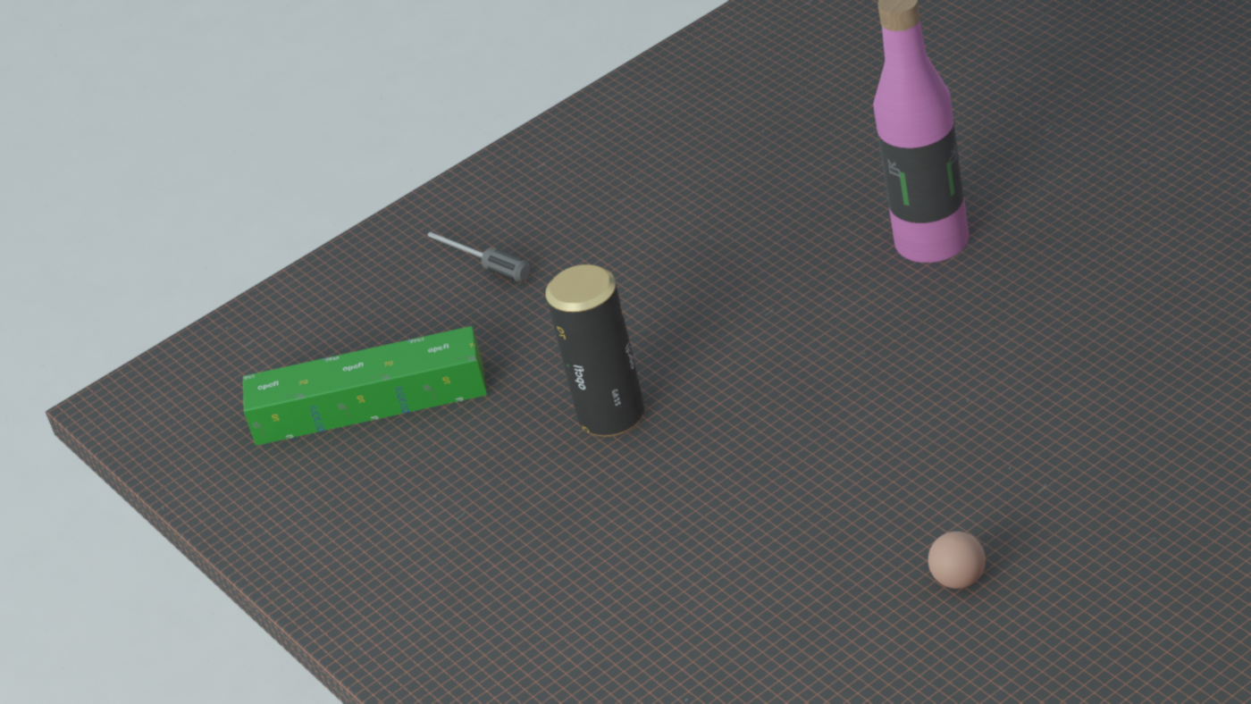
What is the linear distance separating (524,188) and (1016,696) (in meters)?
0.746

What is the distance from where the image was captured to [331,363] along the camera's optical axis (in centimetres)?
230.4

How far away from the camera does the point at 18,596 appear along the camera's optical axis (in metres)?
3.219

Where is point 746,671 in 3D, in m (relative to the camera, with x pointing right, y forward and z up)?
(0.084, 2.021, -0.222)

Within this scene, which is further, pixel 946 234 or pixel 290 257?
pixel 290 257

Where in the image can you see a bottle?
(918, 143)

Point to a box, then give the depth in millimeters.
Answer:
(364,385), 2277 millimeters

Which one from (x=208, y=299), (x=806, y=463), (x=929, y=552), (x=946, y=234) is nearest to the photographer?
(x=929, y=552)

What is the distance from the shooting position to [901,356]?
7.367 feet

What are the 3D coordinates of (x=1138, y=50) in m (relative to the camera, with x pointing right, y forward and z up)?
(0.440, 2.493, 0.259)

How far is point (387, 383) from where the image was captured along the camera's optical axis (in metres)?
2.279

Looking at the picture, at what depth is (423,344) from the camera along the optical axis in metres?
2.301

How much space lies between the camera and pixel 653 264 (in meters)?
2.389

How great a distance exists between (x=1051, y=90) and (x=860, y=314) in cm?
31.7

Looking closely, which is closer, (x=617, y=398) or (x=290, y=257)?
(x=617, y=398)

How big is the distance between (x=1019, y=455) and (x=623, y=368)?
0.304 m

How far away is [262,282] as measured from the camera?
2466 mm

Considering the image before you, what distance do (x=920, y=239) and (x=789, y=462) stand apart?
24.6 centimetres

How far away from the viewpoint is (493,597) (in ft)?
6.965
